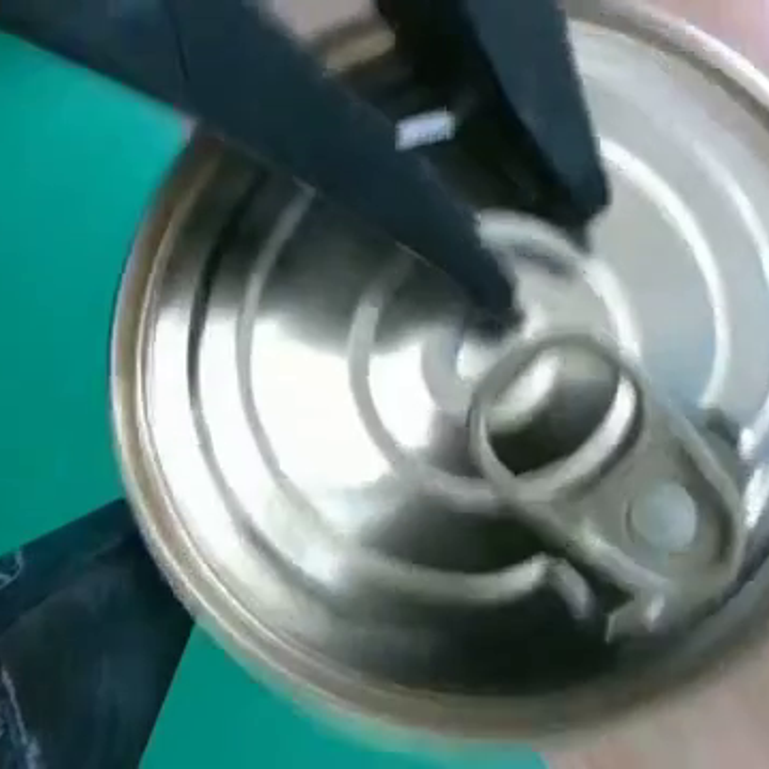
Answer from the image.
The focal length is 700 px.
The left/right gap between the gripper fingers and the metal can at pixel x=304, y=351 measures 2.5 cm left.
